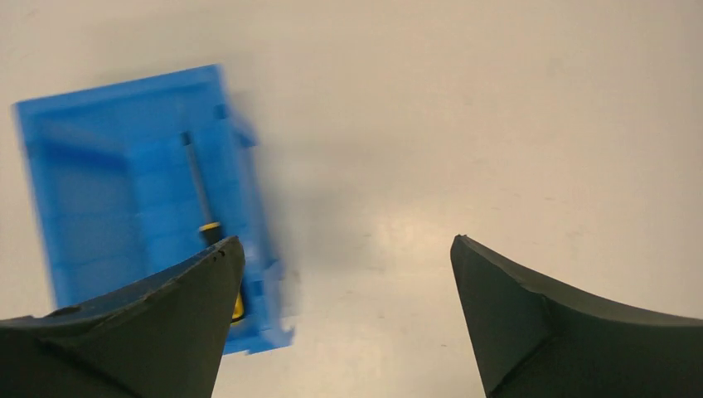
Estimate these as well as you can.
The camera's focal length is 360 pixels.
how far is the screwdriver at pixel (210, 230) away from the gripper tips
I need it in mm.
Answer: 261 mm.
